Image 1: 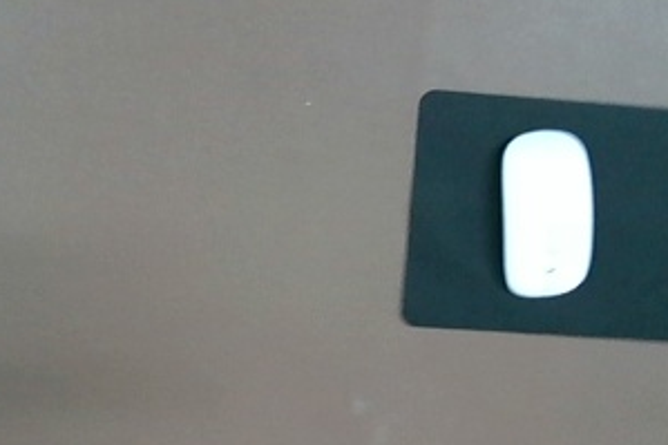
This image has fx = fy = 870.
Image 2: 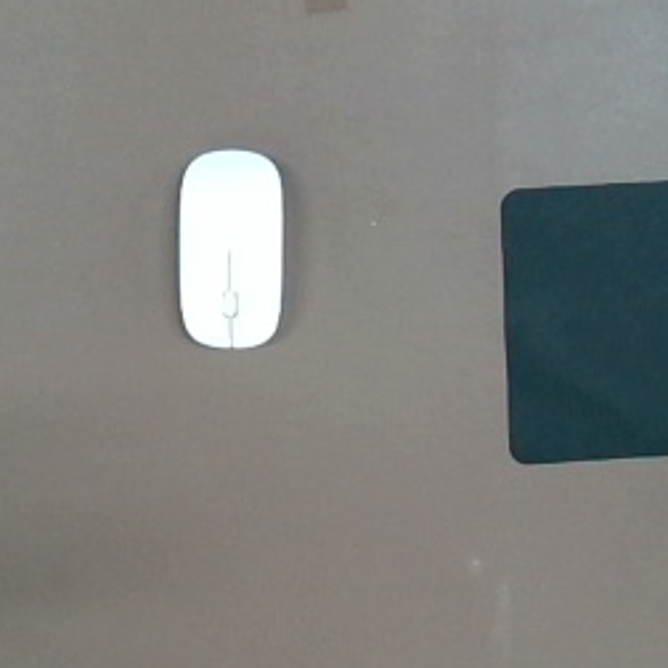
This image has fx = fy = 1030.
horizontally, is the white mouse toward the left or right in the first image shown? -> right
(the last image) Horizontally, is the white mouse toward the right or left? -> left
